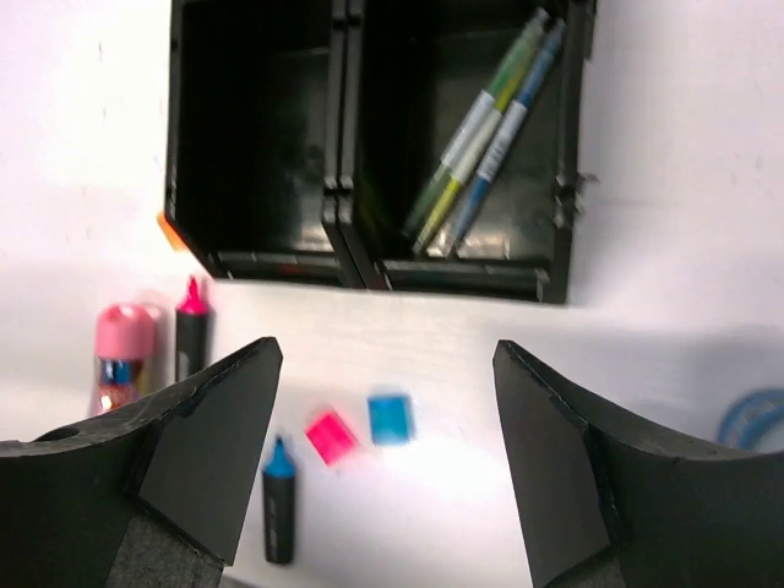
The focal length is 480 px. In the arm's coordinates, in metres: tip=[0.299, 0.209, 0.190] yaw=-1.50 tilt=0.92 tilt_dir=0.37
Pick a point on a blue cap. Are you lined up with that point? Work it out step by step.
Blue cap: at (390, 409)
Going straight down, the gripper lands at: (492, 320)
Offset right in the picture ~ -0.067 m
Offset up in the picture ~ -0.061 m
Picture right, in the arm's axes = (cos(yaw), sin(yaw)) = (cos(-1.50), sin(-1.50)) = (0.071, -0.997)
Picture up, in the arm's axes = (-sin(yaw), cos(yaw)) = (0.997, 0.071)
Move = offset right * picture right + offset up * picture up = -0.067 * (0.071, -0.997) + (-0.061) * (0.997, 0.071) = (-0.066, 0.062) m
Target = tip + move = (0.299, 0.209) + (-0.066, 0.062) = (0.233, 0.271) m
Distance to move = sqrt((-0.066)**2 + 0.062**2) = 0.091 m
Lined up (within 0.02 m)? 0.091 >= 0.02, so no
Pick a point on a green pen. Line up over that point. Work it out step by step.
Green pen: at (521, 52)
Going straight down, the gripper lands at: (492, 320)
Offset right in the picture ~ 0.020 m
Offset up in the picture ~ 0.162 m
Picture right, in the arm's axes = (cos(yaw), sin(yaw)) = (cos(-1.50), sin(-1.50)) = (0.071, -0.997)
Picture up, in the arm's axes = (-sin(yaw), cos(yaw)) = (0.997, 0.071)
Move = offset right * picture right + offset up * picture up = 0.020 * (0.071, -0.997) + 0.162 * (0.997, 0.071) = (0.163, -0.008) m
Target = tip + move = (0.299, 0.209) + (0.163, -0.008) = (0.462, 0.201) m
Distance to move = sqrt(0.163**2 + (-0.008)**2) = 0.163 m
Lined up before moving (within 0.02 m)? 0.163 >= 0.02, so no
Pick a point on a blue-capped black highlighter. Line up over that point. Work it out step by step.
Blue-capped black highlighter: at (278, 474)
Going straight down, the gripper lands at: (492, 320)
Offset right in the picture ~ -0.153 m
Offset up in the picture ~ -0.116 m
Picture right, in the arm's axes = (cos(yaw), sin(yaw)) = (cos(-1.50), sin(-1.50)) = (0.071, -0.997)
Picture up, in the arm's axes = (-sin(yaw), cos(yaw)) = (0.997, 0.071)
Move = offset right * picture right + offset up * picture up = -0.153 * (0.071, -0.997) + (-0.116) * (0.997, 0.071) = (-0.127, 0.144) m
Target = tip + move = (0.299, 0.209) + (-0.127, 0.144) = (0.172, 0.353) m
Distance to move = sqrt((-0.127)**2 + 0.144**2) = 0.192 m
Lined up before moving (within 0.02 m)? 0.192 >= 0.02, so no
